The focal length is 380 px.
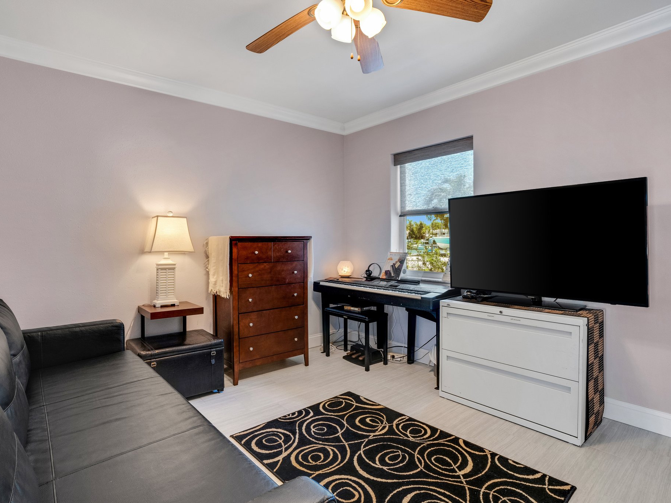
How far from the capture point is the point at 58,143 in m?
2.71

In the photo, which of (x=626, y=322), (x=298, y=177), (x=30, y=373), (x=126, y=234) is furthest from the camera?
(x=298, y=177)

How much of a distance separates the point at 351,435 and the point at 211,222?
7.14 feet

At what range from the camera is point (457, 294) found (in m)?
3.23

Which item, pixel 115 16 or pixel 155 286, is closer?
pixel 115 16

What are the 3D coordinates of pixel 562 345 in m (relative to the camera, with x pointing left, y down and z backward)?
(-1.33, 0.55, -2.28)

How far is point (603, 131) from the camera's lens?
259 centimetres

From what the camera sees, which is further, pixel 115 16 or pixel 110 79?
pixel 110 79

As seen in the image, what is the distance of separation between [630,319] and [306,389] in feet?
7.48

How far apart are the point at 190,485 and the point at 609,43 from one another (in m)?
3.33

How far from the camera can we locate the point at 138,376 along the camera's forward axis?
2.02 metres

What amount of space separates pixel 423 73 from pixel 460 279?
1678 millimetres

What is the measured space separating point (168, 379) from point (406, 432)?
1.67 m

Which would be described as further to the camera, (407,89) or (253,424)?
(407,89)

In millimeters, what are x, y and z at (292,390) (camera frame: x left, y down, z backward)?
(341, 1092, -2989)

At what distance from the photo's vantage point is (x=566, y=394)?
2.27m

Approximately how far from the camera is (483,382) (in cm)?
264

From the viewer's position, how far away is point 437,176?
3.69 m

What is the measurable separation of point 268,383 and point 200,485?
2.05 meters

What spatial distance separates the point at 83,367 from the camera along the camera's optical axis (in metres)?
2.17

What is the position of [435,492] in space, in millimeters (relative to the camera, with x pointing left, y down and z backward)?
(-472, 1141, -1824)

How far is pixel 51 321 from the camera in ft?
8.83

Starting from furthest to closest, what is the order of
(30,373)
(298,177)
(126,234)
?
(298,177) → (126,234) → (30,373)
